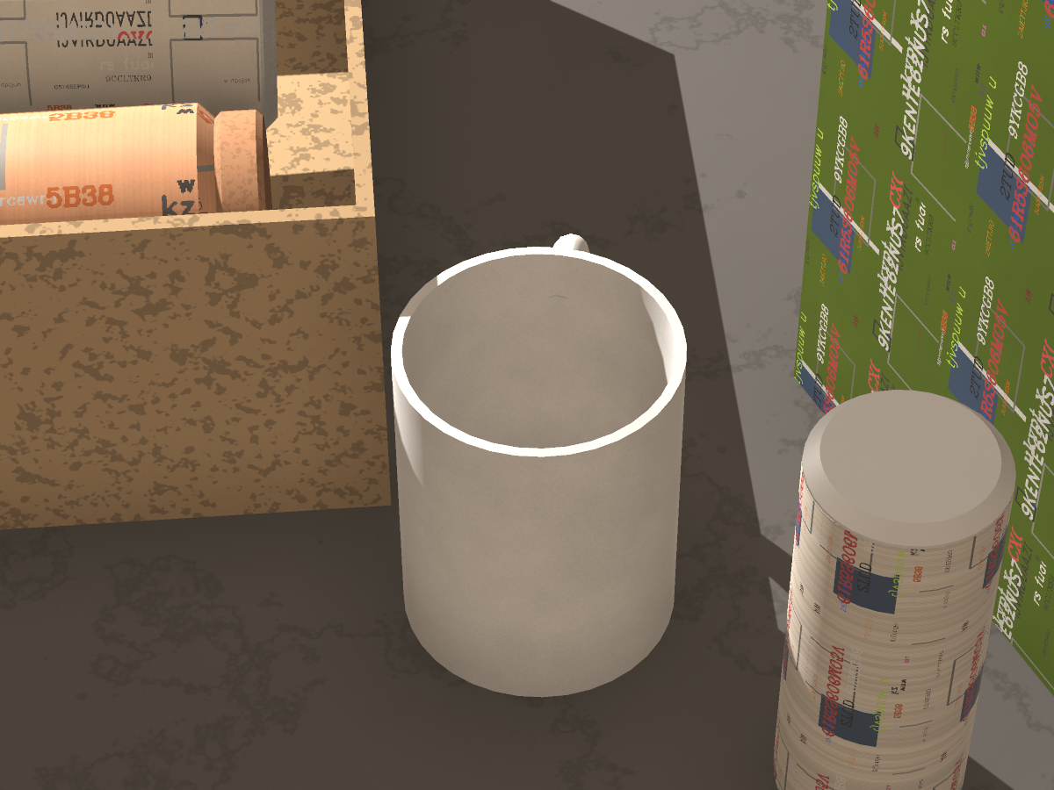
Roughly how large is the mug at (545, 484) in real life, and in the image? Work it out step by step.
True size ≈ 12.9 cm
Edges: (533, 247), (557, 695)
Size in the image = √((557 - 533)² + (695 - 247)²) = 449 px
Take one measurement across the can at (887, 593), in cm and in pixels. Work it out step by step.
True size ≈ 5.2 cm
Edges: (789, 584), (993, 604)
Size in the image = √((993 - 789)² + (604 - 584)²) = 205 px
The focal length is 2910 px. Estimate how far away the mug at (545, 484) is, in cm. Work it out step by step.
Distance = focal length × true size / size in the image = 2910 × 12.9 / 449 = 83.6 cm
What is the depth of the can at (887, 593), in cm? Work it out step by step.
Distance = focal length × true size / size in the image = 2910 × 5.2 / 205 = 73.8 cm
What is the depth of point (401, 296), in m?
0.953
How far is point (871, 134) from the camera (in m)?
0.820
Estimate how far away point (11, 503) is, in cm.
87.5
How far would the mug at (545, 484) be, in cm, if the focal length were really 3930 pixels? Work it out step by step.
Distance = focal length × true size / size in the image = 3930 × 12.9 / 449 = 112.9 cm
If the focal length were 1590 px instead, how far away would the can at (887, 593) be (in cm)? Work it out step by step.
Distance = focal length × true size / size in the image = 1590 × 5.2 / 205 = 40.3 cm
